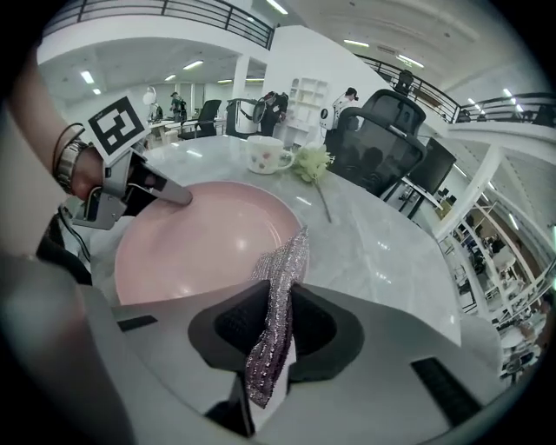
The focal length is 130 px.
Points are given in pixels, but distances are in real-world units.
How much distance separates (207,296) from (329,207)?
30.0 centimetres

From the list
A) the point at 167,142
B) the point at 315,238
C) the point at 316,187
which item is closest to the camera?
the point at 315,238

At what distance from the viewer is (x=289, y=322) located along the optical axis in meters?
0.085

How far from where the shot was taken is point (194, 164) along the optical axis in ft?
1.141

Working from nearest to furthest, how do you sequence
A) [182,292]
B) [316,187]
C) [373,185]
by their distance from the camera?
1. [182,292]
2. [316,187]
3. [373,185]

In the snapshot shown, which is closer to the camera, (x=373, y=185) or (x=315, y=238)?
(x=315, y=238)

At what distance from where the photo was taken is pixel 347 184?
43.6cm

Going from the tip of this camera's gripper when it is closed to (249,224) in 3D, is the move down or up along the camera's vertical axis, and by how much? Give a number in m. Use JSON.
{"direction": "up", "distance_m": 0.041}

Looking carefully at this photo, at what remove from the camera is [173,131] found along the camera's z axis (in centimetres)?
178.9

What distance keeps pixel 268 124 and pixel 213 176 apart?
10.494 ft

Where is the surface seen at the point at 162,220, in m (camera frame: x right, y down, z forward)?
(-0.188, 0.004, 0.172)

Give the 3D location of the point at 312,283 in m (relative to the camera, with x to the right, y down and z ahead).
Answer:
(0.044, 0.089, 0.163)

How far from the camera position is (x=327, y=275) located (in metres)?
0.176

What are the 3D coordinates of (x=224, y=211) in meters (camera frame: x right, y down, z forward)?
(-0.097, -0.011, 0.222)

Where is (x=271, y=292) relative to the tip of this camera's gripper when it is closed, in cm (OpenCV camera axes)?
(0.1, 0.7, -1.0)

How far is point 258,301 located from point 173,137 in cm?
306.6

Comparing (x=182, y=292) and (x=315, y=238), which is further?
(x=315, y=238)

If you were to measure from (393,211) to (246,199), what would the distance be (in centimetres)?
48.1

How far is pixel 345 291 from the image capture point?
0.161 metres

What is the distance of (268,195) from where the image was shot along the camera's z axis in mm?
240

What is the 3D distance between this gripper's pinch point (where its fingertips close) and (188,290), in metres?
0.106

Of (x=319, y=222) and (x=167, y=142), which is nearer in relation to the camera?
(x=319, y=222)

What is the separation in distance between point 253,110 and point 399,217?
3.555 m

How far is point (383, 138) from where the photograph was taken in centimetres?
47.8

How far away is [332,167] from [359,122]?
0.289 meters

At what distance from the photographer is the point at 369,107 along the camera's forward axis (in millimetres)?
445

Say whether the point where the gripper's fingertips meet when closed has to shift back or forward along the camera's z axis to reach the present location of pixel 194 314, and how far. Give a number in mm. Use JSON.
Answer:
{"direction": "back", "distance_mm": 60}
